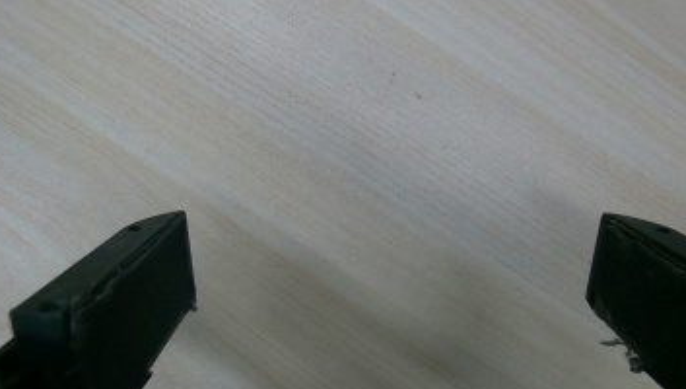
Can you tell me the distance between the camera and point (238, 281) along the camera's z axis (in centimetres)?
12.0

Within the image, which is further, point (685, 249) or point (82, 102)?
point (82, 102)

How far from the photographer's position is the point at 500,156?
129 millimetres

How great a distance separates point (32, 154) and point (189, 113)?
46 mm

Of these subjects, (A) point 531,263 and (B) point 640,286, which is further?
(A) point 531,263

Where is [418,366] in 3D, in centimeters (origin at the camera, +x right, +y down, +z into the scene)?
(2.2, 4.9, 11.8)

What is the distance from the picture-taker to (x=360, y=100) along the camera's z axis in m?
0.130

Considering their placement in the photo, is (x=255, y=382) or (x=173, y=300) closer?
(x=173, y=300)

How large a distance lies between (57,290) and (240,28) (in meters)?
0.097

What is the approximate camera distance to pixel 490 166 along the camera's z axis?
0.128m

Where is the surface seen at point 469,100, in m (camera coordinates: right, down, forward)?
(0.040, -0.029, 0.132)

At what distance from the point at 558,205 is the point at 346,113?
0.071 meters

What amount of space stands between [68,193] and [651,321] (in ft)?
0.474

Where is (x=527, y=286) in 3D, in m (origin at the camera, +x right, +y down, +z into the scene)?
(0.055, 0.027, 0.123)

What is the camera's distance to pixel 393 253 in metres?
0.123

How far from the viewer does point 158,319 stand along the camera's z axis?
7.8cm

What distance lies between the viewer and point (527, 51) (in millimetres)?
135

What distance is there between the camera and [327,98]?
0.130 m

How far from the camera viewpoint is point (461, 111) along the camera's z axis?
0.429 feet

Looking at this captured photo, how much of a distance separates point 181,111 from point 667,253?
4.88 inches
